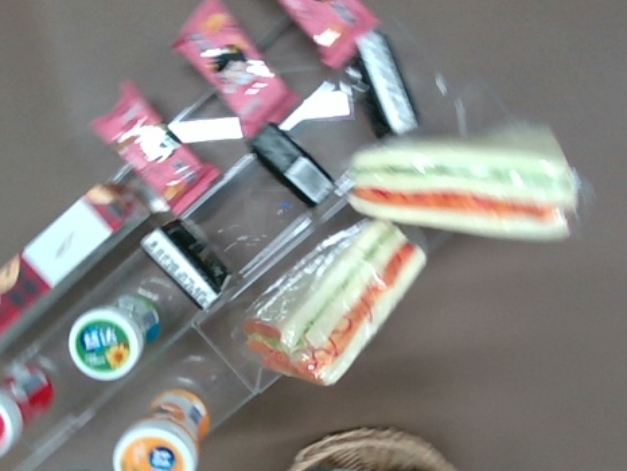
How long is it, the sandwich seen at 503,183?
14.5cm
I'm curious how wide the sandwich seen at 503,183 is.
5.9cm
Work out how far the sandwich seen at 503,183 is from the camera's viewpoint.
31.1cm
